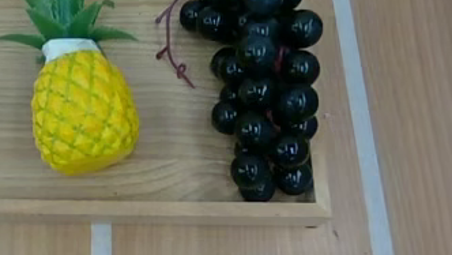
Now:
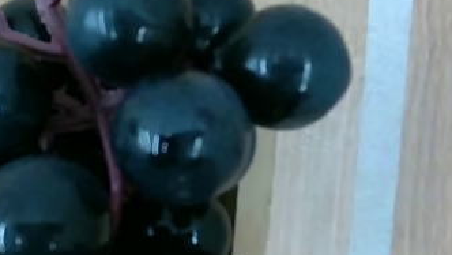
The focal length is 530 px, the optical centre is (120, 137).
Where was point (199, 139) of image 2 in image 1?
out of view
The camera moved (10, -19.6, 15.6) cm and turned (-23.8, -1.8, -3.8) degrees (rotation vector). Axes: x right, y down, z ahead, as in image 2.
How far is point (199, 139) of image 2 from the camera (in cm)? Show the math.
In image 1: out of view, so can't triangulate
Estimated depth ≈ 6.9 cm
